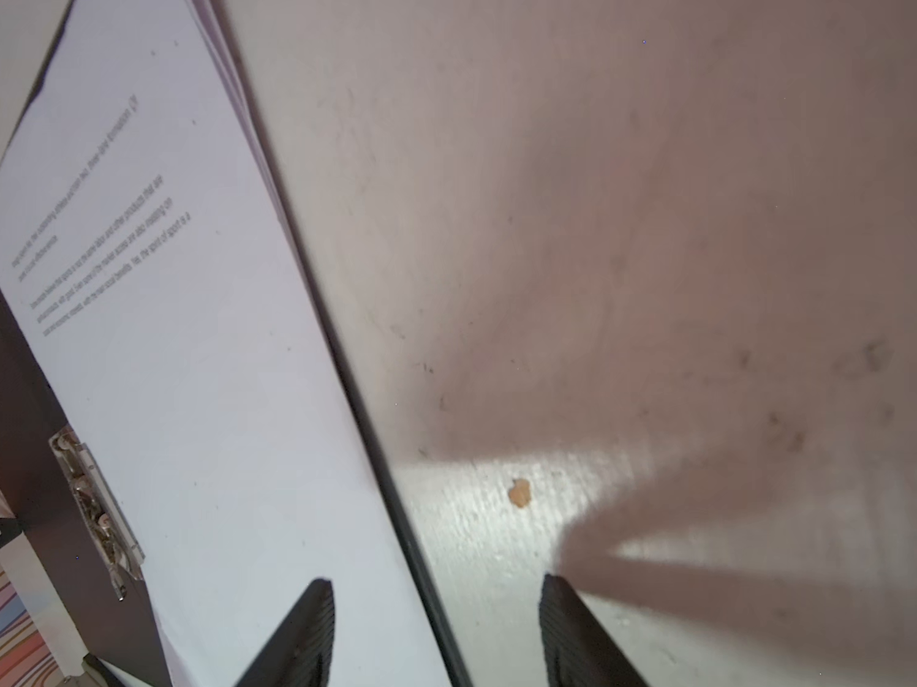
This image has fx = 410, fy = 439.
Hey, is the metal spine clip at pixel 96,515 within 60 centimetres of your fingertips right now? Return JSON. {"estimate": true}
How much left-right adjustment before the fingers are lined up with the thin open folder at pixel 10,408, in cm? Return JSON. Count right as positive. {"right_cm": -29.3}
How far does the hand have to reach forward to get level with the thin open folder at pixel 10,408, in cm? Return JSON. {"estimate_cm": 18.6}
